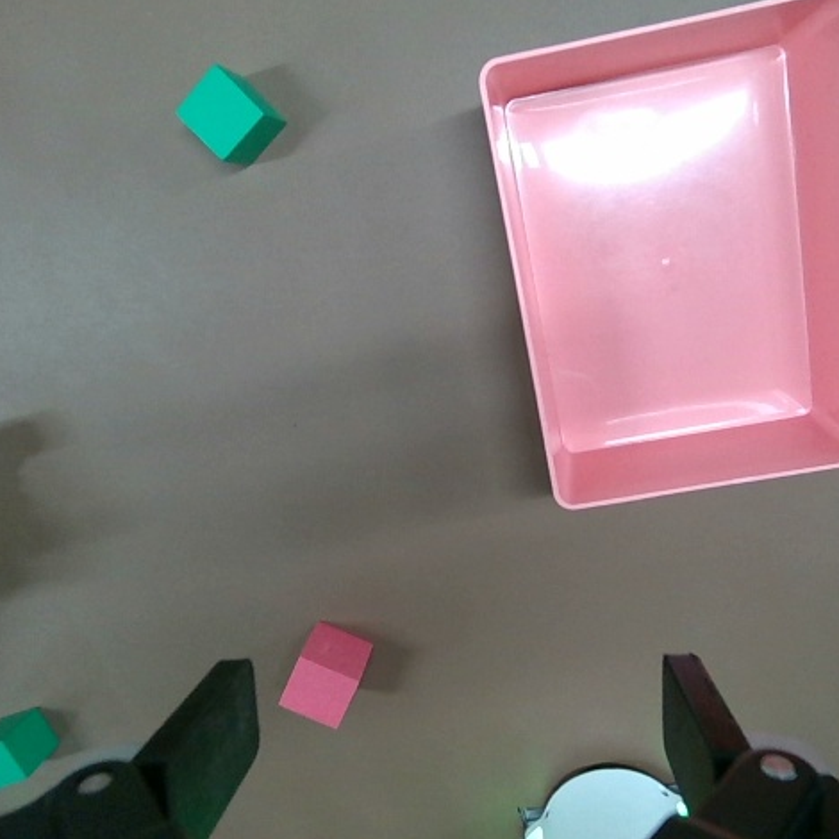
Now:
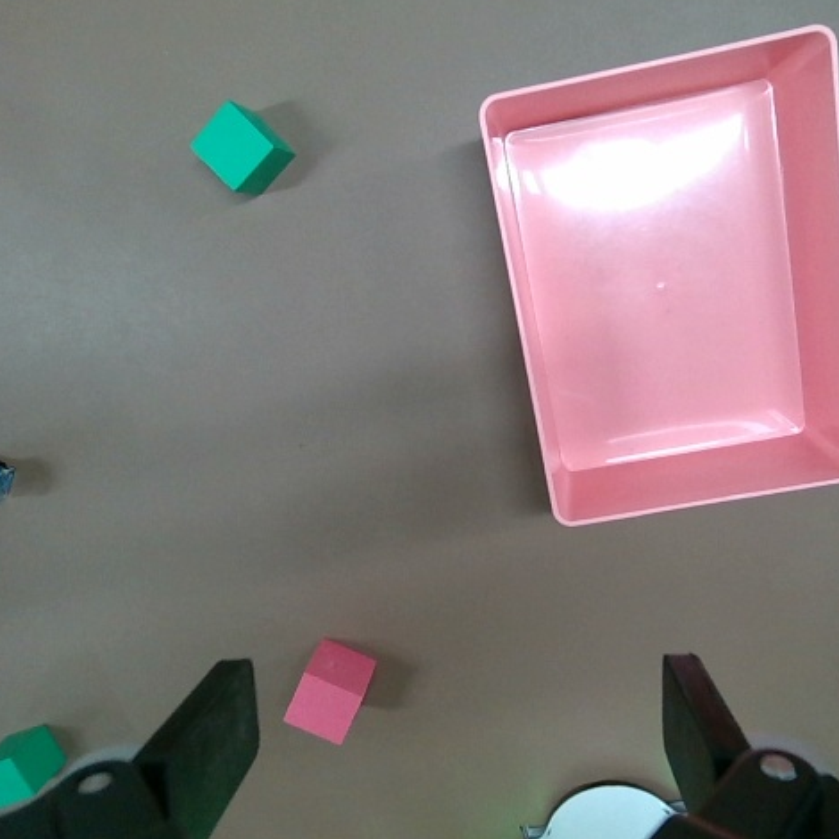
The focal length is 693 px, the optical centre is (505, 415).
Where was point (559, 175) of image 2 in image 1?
[562, 147]
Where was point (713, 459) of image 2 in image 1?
[717, 441]
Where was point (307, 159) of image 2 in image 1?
[299, 128]
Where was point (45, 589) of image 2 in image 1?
[34, 572]
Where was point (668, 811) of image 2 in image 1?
[667, 796]
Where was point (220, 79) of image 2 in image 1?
[207, 42]
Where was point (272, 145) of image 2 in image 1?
[262, 112]
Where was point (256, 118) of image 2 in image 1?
[245, 84]
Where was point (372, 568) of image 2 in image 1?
[368, 551]
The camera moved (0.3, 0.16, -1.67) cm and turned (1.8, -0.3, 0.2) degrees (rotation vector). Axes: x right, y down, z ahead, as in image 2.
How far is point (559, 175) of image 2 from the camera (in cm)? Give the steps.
Same point in image 1: (562, 147)
Lens distortion: small
Without the rotation = (562, 147) rotated by (-1.8, 0.3, -0.2) degrees = (564, 171)
Shift in x = 564 - 559 = 5 px, too small to triangulate
Depth by eye ≈ 57.1 cm
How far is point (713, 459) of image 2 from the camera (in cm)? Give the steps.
Same point in image 1: (717, 441)
Lens distortion: small
Without the rotation = (717, 441) rotated by (-1.8, 0.3, -0.2) degrees = (721, 462)
Shift in x = 721 - 713 = 8 px, too small to triangulate
Depth by eye ≈ 60.0 cm
